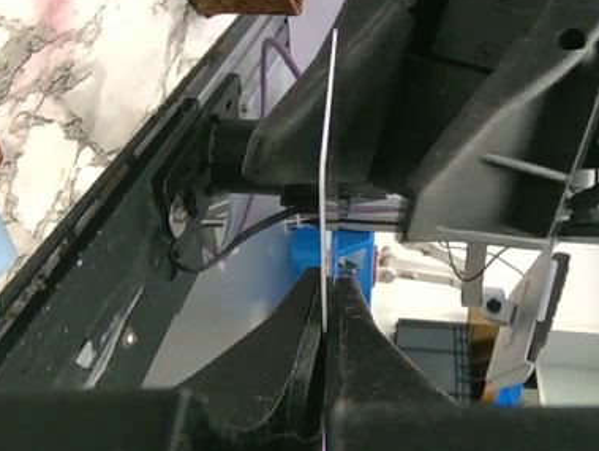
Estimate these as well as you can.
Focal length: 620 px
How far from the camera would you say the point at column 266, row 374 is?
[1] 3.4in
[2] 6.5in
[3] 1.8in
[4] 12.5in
1
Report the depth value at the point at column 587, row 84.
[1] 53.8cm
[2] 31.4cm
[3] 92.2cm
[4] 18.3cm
4
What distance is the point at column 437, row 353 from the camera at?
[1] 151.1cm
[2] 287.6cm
2
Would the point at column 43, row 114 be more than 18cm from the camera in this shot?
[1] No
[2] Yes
2
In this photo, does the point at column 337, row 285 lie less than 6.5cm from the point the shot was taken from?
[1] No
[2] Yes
1
